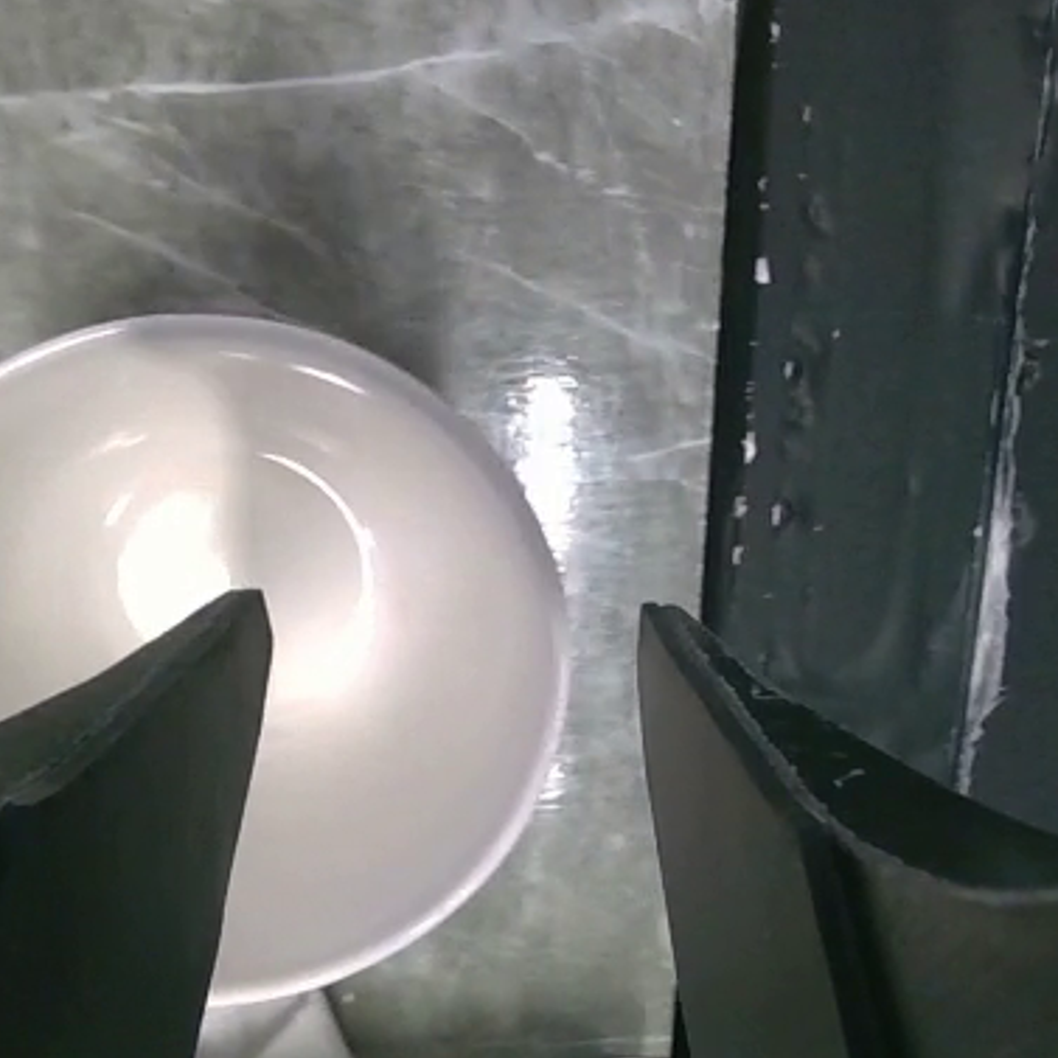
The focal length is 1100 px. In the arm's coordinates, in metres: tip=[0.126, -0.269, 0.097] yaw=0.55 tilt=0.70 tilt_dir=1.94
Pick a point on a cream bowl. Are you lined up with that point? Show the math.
Cream bowl: at (141, 470)
Spot straight below the gripper: (418, 527)
Error right in the picture: about -0.055 m
Error up in the picture: about 0.007 m
Picture right, in the arm's axes = (cos(yaw), sin(yaw)) = (cos(0.55), sin(0.55)) = (0.853, 0.523)
Picture up, in the arm's axes = (-sin(yaw), cos(yaw)) = (-0.523, 0.853)
Move = error right * picture right + error up * picture up = -0.055 * (0.853, 0.523) + 0.007 * (-0.523, 0.853) = (-0.051, -0.023) m
Goal = tip + move = (0.126, -0.269) + (-0.051, -0.023) = (0.075, -0.292) m
Length of the move = sqrt((-0.051)^2 + (-0.023)^2) = 0.056 m
Lined up (within 0.02 m)? 0.056 >= 0.02, so no
